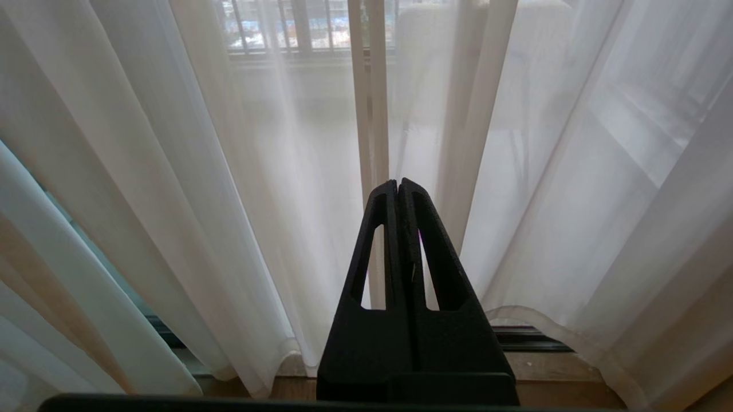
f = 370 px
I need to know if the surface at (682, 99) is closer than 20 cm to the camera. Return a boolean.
False
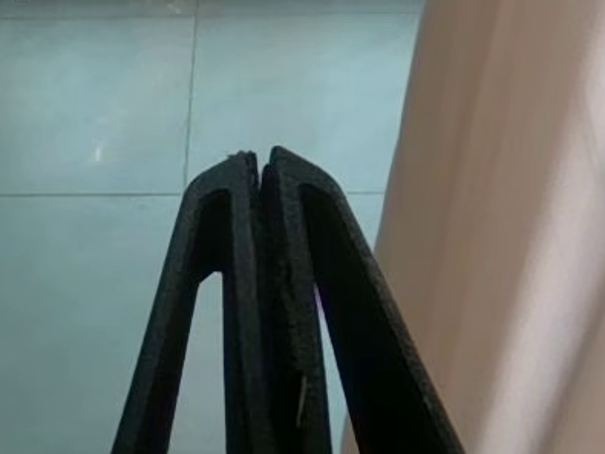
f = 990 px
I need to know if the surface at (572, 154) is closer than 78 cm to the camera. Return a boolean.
True
